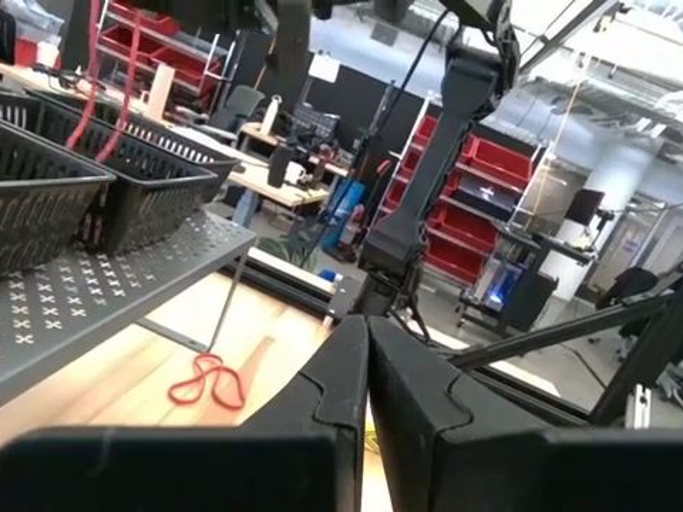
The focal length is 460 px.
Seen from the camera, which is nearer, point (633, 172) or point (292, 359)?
point (292, 359)

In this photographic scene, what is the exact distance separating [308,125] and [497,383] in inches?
126.97

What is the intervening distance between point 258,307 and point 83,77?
2.25 metres

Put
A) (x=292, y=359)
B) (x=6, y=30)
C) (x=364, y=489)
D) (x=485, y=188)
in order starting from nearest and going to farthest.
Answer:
(x=364, y=489), (x=292, y=359), (x=6, y=30), (x=485, y=188)

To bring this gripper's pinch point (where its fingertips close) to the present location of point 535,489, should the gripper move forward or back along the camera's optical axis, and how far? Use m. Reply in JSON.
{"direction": "back", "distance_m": 0.072}

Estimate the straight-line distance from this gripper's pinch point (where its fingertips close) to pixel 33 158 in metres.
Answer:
0.22

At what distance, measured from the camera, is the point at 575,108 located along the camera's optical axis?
4096 millimetres

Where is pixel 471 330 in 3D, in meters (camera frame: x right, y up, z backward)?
(0.991, -0.570, -3.543)

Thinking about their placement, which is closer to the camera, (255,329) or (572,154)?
(255,329)

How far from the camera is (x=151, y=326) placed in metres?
0.47

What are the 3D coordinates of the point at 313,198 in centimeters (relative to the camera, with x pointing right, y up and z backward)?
(-12.9, 26.5, -212.1)

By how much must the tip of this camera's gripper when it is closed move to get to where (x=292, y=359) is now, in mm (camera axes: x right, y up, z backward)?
(-64, -99, -422)

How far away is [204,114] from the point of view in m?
3.33

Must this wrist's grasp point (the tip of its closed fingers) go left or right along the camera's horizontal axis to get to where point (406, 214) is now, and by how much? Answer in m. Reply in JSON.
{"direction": "right", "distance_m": 0.083}

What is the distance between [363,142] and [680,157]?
2753 mm

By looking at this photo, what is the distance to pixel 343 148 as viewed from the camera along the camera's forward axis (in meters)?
4.04

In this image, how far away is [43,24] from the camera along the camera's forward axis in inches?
84.40

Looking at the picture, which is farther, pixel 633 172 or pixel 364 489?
pixel 633 172

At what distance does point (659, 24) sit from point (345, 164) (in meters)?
2.42

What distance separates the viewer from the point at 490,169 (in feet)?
12.79

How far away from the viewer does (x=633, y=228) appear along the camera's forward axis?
4.15m

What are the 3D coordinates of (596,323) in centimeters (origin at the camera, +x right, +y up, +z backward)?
(34.2, -9.0, -62.4)

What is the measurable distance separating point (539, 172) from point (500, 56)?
3768 millimetres

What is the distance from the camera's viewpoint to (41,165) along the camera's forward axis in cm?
23.3

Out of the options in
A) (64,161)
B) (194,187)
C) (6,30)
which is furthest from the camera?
(6,30)

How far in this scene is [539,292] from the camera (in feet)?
12.08

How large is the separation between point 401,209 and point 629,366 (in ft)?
1.23
